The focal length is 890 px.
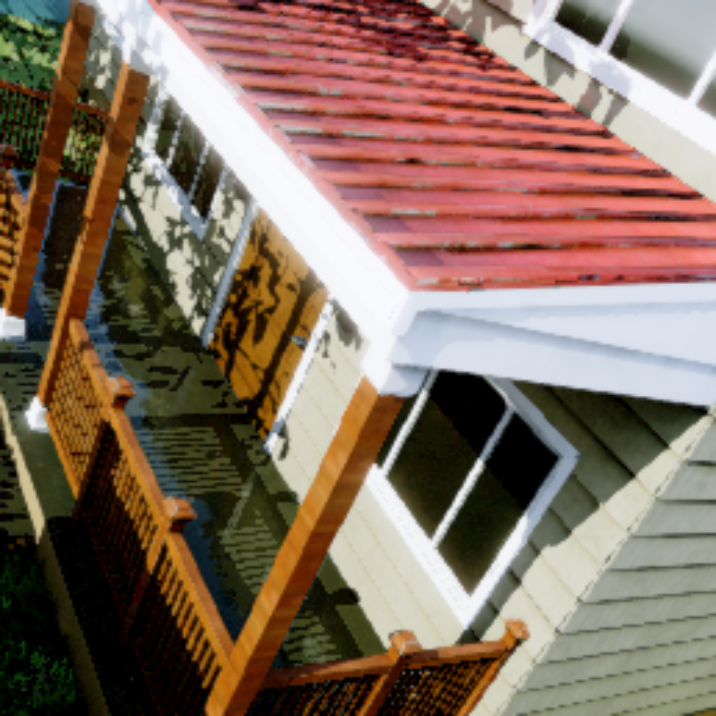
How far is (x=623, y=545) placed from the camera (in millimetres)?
4469

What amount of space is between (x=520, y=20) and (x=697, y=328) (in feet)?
8.88

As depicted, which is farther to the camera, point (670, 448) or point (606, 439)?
point (606, 439)

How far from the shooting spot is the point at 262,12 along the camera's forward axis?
204 inches

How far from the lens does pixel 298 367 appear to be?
23.7 feet

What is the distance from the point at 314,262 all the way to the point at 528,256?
2.62 feet

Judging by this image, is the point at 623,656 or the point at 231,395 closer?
the point at 623,656

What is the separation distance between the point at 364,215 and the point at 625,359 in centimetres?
124

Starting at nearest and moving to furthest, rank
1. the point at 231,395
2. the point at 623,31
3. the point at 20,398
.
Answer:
the point at 623,31 < the point at 20,398 < the point at 231,395

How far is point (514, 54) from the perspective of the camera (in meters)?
5.60

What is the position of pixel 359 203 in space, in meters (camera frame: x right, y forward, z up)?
(0.02, 3.23, 0.51)

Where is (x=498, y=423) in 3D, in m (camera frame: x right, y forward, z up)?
(0.87, 5.40, -0.43)

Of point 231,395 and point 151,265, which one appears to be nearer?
point 231,395

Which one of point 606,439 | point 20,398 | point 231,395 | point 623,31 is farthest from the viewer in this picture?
point 231,395

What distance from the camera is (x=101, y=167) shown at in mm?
5830

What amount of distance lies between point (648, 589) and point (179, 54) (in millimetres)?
3723

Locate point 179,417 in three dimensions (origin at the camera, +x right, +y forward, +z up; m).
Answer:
(-1.44, 7.44, -0.54)

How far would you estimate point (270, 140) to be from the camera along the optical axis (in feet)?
12.1

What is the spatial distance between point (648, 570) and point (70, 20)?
517 cm

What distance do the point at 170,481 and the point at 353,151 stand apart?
3.72m

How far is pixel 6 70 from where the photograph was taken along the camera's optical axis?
14354 millimetres

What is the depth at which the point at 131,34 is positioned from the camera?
5.20m

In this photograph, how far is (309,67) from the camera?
4457 millimetres
